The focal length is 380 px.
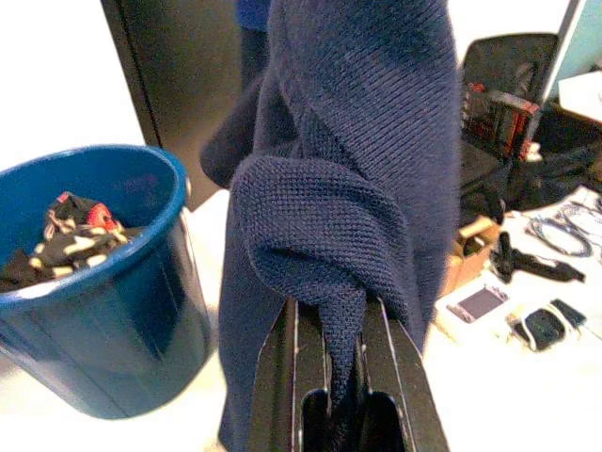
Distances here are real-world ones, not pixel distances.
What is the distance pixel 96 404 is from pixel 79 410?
5.3 centimetres

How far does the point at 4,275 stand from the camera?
41.5 centimetres

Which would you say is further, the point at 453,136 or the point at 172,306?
the point at 172,306

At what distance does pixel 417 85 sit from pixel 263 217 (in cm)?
4.5

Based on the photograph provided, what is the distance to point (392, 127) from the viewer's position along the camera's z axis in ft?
0.283

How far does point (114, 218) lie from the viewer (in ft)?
1.889

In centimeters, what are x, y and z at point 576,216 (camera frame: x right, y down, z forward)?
(97.8, -3.3, 136.4)

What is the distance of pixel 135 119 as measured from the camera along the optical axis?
3.215ft

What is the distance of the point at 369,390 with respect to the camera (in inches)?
2.55

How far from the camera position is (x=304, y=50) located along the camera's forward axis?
0.089 metres

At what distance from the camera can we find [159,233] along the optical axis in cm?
39.0

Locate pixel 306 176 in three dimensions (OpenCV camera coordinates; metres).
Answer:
(0.000, -0.010, 0.079)

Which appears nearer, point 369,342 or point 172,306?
point 369,342

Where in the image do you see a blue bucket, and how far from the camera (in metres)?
(103, 283), 0.355 metres

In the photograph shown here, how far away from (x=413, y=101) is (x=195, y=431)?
0.555 m

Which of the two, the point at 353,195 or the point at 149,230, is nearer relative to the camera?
the point at 353,195

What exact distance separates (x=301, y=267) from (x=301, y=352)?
17mm

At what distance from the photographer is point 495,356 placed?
0.973 meters
